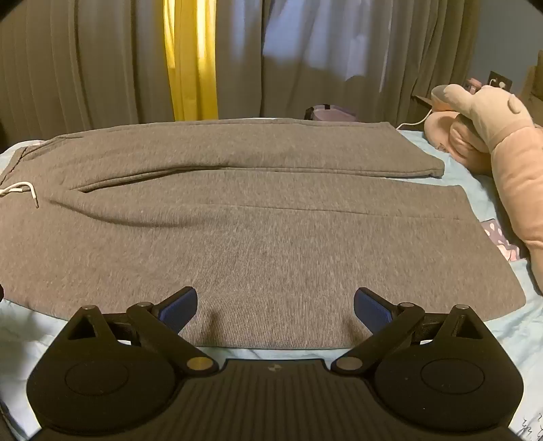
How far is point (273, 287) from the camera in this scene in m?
0.237

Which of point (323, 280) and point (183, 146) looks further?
point (183, 146)

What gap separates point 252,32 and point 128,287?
1256mm

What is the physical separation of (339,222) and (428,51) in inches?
63.00

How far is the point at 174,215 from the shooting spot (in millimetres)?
281

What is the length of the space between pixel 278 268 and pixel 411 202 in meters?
0.257

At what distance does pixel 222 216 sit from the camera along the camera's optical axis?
29.4 cm

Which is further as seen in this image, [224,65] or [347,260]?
[224,65]

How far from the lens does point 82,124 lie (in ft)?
3.343

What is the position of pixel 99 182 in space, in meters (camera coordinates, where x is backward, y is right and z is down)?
(-0.315, -0.263, -0.075)

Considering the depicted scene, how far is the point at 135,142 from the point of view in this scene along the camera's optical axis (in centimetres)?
37.8

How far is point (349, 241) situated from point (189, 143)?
29.1 cm

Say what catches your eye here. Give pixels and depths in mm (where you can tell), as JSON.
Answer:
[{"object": "yellow strip", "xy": [192, 61], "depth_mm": 1018}, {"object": "pink plush toy", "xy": [502, 153]}, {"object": "pants", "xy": [272, 237], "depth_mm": 284}]

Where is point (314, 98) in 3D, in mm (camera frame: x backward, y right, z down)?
(-1315, 252, -781)

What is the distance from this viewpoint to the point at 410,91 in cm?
123.0

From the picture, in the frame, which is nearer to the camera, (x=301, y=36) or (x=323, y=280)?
(x=323, y=280)

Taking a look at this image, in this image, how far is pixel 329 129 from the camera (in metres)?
0.599

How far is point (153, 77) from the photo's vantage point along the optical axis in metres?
1.035
